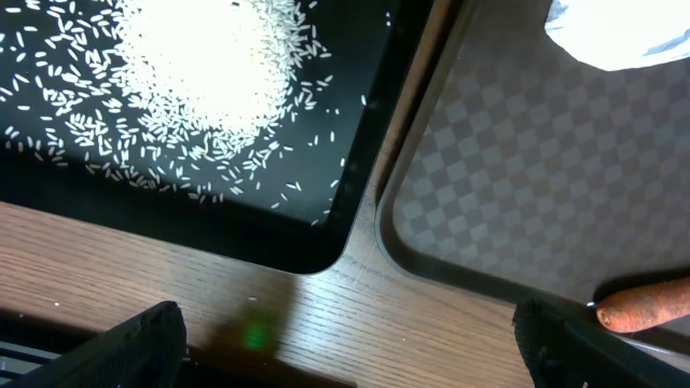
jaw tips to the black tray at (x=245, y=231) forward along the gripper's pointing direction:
12.7 cm.
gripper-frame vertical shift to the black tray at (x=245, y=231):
Down: 5.2 cm.
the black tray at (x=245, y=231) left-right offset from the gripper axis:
Left: 6.7 cm.
